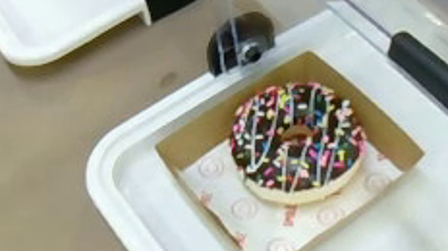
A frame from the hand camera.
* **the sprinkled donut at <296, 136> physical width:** 0.091 meters
